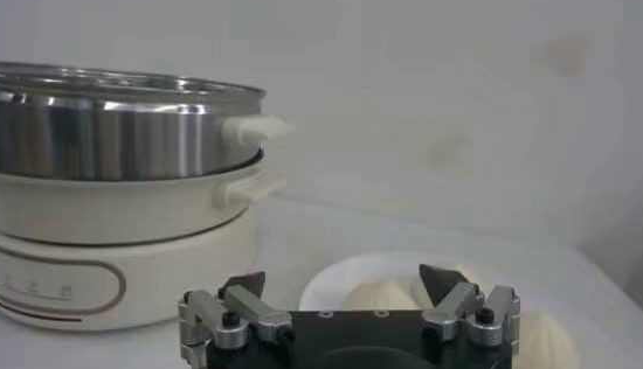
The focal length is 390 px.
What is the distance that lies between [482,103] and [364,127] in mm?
208

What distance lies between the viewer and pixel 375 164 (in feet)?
2.360

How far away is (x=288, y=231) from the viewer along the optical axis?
638 mm

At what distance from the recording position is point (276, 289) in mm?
468

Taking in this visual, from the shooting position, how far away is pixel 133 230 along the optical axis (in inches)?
13.07

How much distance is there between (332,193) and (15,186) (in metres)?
0.517

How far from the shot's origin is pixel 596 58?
2.003 ft

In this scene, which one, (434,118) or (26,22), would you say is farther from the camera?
(26,22)

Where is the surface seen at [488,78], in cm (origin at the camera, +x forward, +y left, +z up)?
(64.8, -28.3, 17.9)

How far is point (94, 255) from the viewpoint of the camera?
0.325 metres

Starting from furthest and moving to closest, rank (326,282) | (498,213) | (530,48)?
1. (498,213)
2. (530,48)
3. (326,282)

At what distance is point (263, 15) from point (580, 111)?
57.3 centimetres

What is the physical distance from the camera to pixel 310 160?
2.433ft

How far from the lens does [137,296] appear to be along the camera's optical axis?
1.135ft

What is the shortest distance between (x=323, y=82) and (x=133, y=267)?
480 millimetres

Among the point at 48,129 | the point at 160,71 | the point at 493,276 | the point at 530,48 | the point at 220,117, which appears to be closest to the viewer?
the point at 48,129

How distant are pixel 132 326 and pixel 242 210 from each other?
15.4 centimetres

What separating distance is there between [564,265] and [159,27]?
0.860 m

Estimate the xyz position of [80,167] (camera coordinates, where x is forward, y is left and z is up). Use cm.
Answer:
(29.9, 18.7, 1.3)

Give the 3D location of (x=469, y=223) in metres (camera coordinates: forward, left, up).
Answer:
(0.711, -0.275, -0.073)

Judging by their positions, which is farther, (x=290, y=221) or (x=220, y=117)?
(x=290, y=221)

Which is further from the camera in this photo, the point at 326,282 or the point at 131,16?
the point at 131,16

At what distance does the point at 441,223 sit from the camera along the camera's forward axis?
0.721 meters
